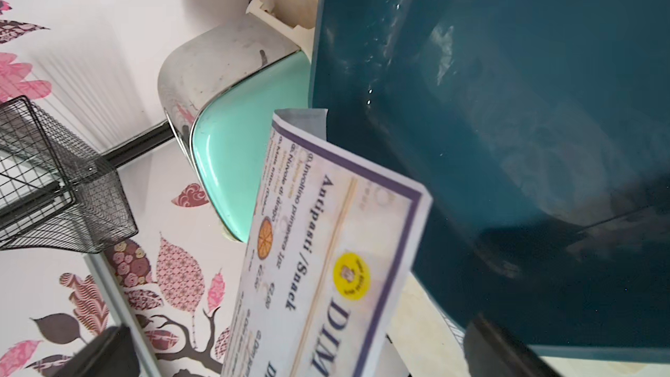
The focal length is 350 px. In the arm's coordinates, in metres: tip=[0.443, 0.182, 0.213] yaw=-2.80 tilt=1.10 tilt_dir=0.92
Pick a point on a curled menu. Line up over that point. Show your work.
Curled menu: pixel (339, 214)
Spot straight below the gripper: (376, 291)
Error right in the image ≈ -0.023 m
Error up in the image ≈ 0.002 m
Image right, in the arm's axes = (cos(yaw), sin(yaw)) = (cos(-2.80), sin(-2.80)) = (-0.942, -0.335)
Image up, in the arm's axes = (-sin(yaw), cos(yaw)) = (0.335, -0.942)
Move = error right × image right + error up × image up = -0.023 × (-0.942, -0.335) + 0.002 × (0.335, -0.942) = (0.022, 0.006) m
Goal = tip + move = (0.443, 0.182) + (0.022, 0.006) = (0.465, 0.188) m
Distance to move = √(0.022² + 0.006²) = 0.023 m
Lined up before moving (within 0.02 m)? 0.023 ≥ 0.02, so no
